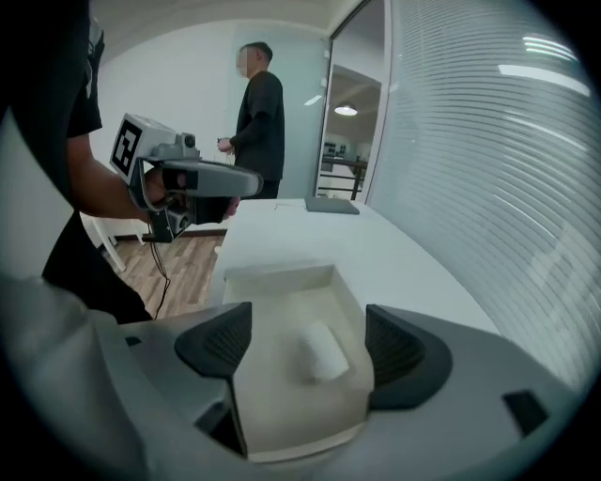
### Find an open white box and give the pixel.
(x=283, y=282)

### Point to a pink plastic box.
Pink plastic box not found

### How far is the point at (x=335, y=210) to the small white roll at (x=321, y=354)? (in cm)
~47.8 cm

